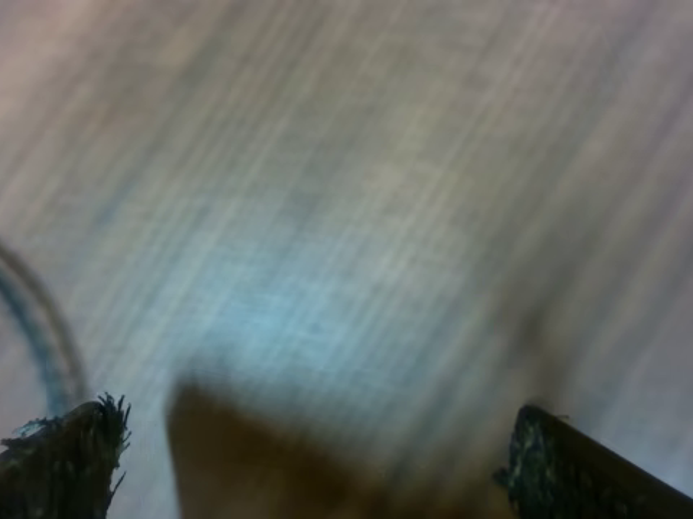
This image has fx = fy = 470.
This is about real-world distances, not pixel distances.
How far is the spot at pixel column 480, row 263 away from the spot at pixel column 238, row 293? Straight-line distance, the spot at pixel column 480, row 263 to the spot at pixel column 238, row 293: 2.2 inches.
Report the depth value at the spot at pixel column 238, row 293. The spot at pixel column 238, row 293 appears at a camera distance of 4.4 inches.
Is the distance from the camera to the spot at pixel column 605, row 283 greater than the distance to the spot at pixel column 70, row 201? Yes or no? No.
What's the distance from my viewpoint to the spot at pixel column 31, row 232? The camera sees the spot at pixel column 31, row 232 at a depth of 4.9 inches.
